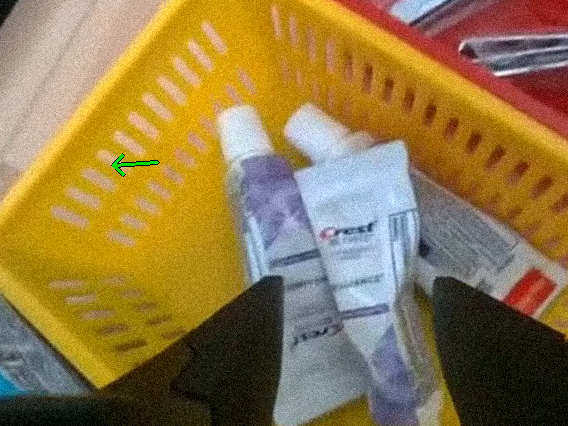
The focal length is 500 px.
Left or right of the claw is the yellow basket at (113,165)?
left
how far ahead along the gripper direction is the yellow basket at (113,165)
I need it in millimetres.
51
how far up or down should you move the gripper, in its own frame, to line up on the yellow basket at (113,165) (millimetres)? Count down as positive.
-18
